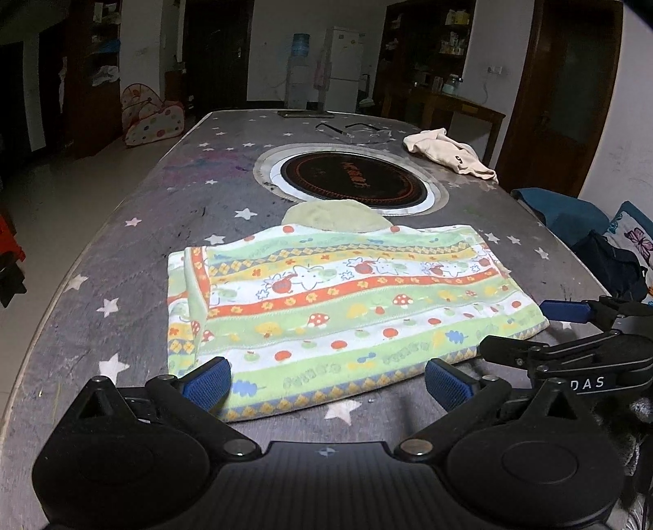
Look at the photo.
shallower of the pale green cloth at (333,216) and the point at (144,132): The pale green cloth at (333,216)
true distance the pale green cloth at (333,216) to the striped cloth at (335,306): 129 millimeters
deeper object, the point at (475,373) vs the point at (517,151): The point at (517,151)
